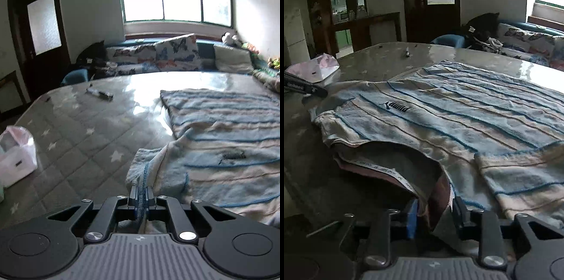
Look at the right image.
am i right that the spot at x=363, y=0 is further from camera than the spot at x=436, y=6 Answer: Yes
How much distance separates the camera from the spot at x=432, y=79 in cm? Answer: That's 44.0 cm.
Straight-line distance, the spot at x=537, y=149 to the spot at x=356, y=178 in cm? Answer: ~23.0 cm
